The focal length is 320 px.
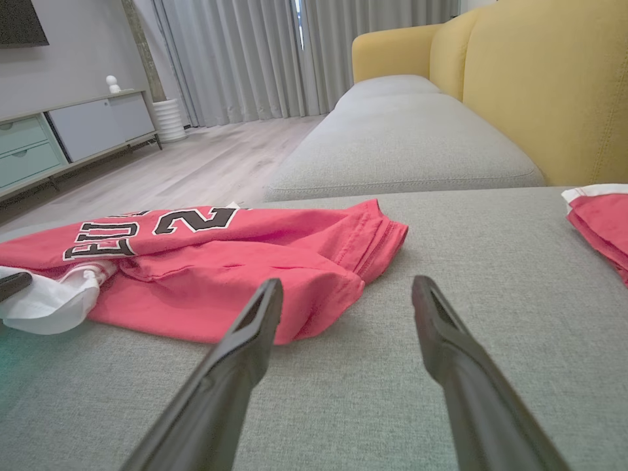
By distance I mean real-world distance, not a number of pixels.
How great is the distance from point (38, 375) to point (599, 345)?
371mm

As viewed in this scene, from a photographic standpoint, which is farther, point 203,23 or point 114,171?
point 203,23

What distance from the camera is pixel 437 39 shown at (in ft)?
6.77

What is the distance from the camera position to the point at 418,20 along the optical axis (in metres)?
3.08

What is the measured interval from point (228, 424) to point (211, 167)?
233.6 centimetres

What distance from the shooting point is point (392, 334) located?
0.665 feet

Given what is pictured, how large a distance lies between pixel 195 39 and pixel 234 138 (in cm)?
137.7

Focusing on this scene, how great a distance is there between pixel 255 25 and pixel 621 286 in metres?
3.92

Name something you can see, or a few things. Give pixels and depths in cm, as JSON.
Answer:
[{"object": "low cabinet", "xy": [22, 143], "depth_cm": 191.9}, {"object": "jersey", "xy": [218, 261], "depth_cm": 24.2}]

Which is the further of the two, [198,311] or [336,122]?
[336,122]

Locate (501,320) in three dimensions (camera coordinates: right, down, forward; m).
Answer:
(0.124, 0.056, 0.199)

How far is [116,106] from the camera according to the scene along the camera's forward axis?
8.424 feet

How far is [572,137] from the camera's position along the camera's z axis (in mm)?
512

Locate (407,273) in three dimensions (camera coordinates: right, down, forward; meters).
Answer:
(0.076, 0.031, 0.255)

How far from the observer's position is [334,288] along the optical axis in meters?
0.20

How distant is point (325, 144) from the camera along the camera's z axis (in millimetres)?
778

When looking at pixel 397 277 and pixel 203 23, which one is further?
pixel 203 23

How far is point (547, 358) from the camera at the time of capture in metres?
0.17
